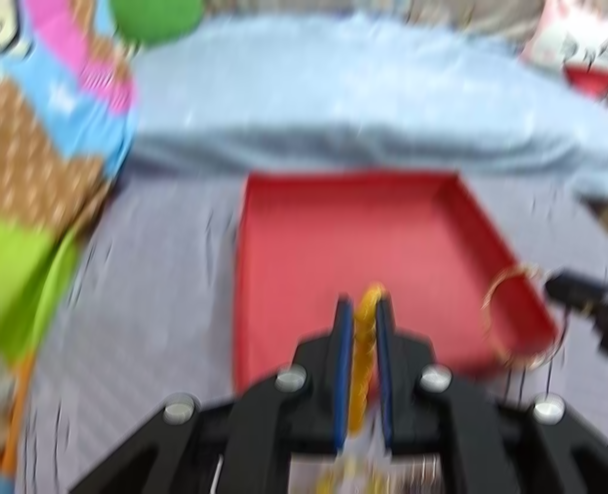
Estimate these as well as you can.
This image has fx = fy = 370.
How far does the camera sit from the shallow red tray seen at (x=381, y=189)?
Somewhere near 41 centimetres.
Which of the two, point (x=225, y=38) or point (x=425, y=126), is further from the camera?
It would be point (x=225, y=38).
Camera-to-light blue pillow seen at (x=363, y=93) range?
It's roughly 60 centimetres from the lens.
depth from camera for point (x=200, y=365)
Somewhere near 28 centimetres.
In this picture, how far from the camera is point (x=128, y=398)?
25 centimetres or so.
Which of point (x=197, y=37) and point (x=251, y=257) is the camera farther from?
Point (x=197, y=37) sits farther back.
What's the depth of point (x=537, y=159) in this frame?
It's about 55 centimetres away.
